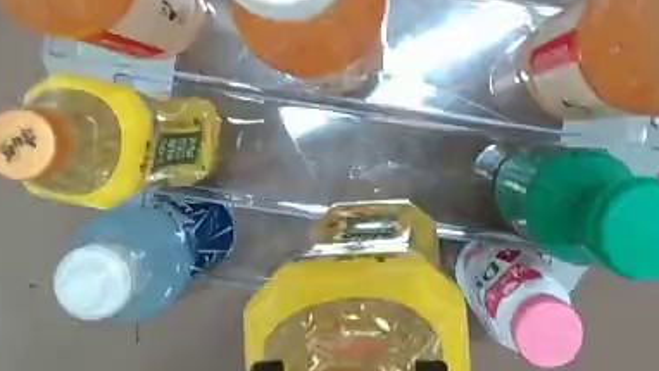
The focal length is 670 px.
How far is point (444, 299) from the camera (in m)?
0.175
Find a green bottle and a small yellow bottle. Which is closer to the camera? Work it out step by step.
Green bottle: pixel (573, 202), depth ≈ 33.7 cm
Small yellow bottle: pixel (87, 142), depth ≈ 28.6 cm
Depths: 28.6 < 33.7
Closer: small yellow bottle
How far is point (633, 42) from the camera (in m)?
0.256
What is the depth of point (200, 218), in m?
0.485
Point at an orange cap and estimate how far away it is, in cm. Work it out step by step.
Position in the image: (21, 144)
Opposite edges: (21, 109), (21, 178)
Apparent size = 178 − 109 = 69 px
True size ≈ 2.8 cm
Distance from the camera = focal length × true size ÷ apparent size = 670 × 2.8 ÷ 69 = 27.2 cm
